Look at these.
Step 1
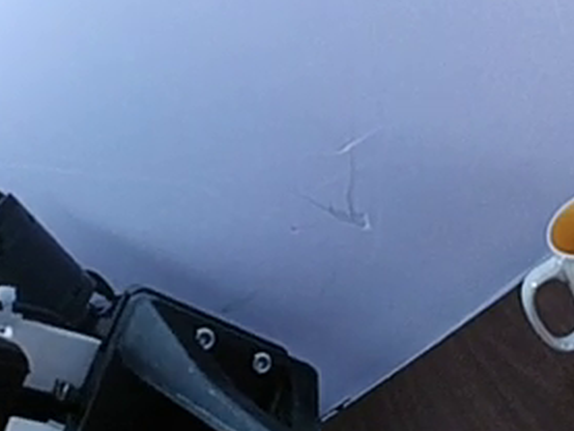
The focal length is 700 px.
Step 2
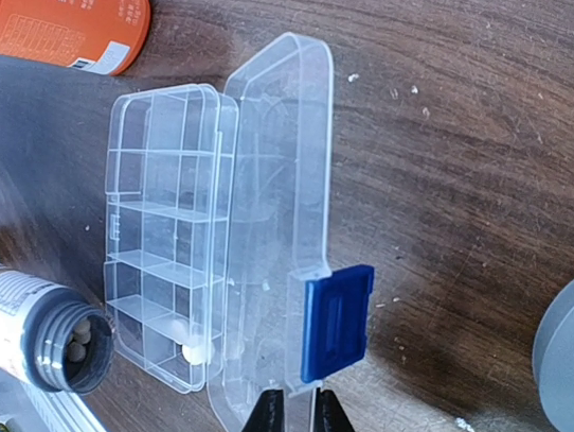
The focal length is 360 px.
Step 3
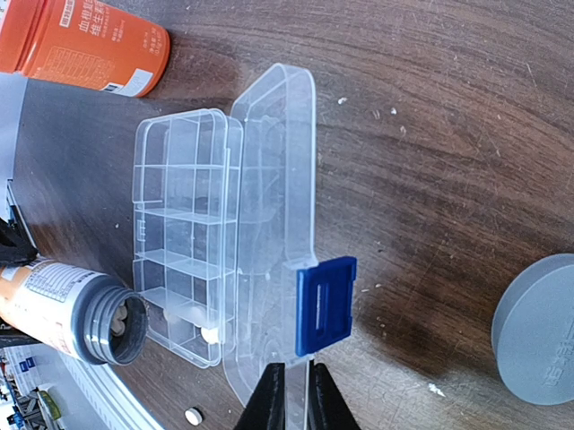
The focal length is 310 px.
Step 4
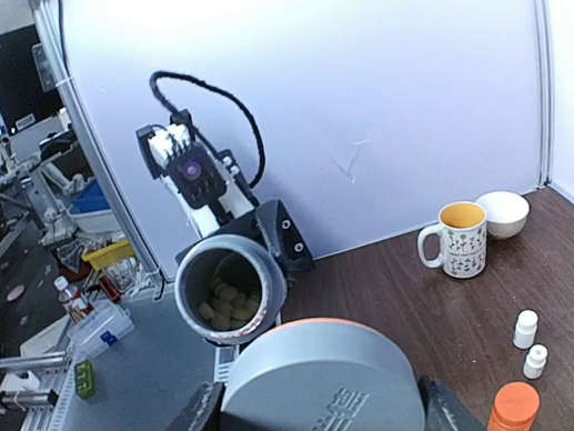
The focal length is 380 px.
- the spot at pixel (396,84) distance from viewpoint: 71.4 centimeters
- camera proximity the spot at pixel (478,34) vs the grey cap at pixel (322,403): the grey cap at pixel (322,403)
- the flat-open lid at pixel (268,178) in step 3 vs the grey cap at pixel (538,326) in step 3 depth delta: 5.8 centimeters
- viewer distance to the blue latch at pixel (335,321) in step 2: 7.5 centimeters
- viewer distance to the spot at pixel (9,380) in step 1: 19.4 centimeters
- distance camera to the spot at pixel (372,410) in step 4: 7.6 centimeters
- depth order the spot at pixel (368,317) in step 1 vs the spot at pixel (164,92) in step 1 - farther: the spot at pixel (368,317) in step 1
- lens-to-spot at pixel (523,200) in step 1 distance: 75.4 centimeters
